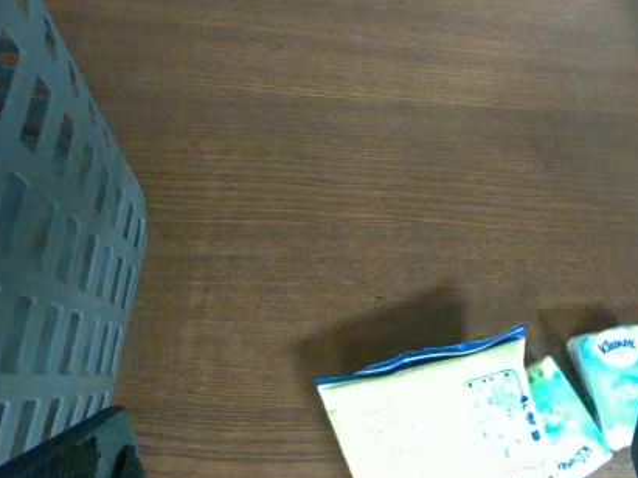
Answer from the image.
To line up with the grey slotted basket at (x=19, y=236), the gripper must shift left.
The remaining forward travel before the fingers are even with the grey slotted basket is 4 in.
